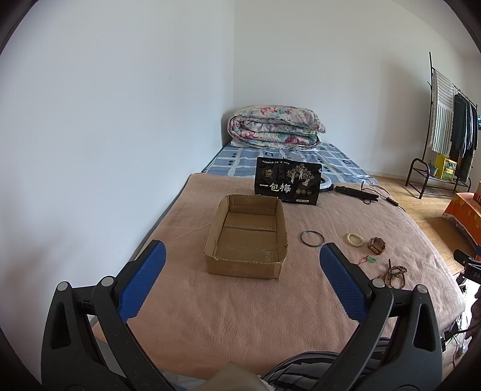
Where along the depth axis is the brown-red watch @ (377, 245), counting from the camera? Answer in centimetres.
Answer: around 42.6 centimetres
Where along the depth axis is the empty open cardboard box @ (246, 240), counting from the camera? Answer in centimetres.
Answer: around 47.5 centimetres
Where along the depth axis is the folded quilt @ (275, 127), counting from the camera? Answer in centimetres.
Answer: around 130.9 centimetres
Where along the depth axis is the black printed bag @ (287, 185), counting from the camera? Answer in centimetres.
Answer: around 64.3 centimetres
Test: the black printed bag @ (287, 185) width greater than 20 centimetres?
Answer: nope
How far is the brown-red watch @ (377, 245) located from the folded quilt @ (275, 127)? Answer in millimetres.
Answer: around 1095 millimetres
